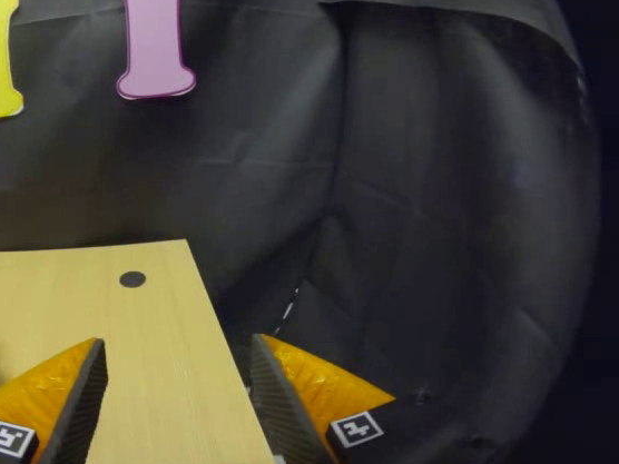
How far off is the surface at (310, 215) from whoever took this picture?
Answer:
~95.3 centimeters
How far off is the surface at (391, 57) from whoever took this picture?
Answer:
~66.5 centimeters
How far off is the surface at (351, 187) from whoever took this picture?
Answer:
~86.1 centimeters
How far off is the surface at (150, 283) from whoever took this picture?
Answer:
~68.9 centimeters
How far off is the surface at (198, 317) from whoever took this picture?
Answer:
~63.7 centimeters
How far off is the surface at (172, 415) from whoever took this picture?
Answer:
~44.0 centimeters
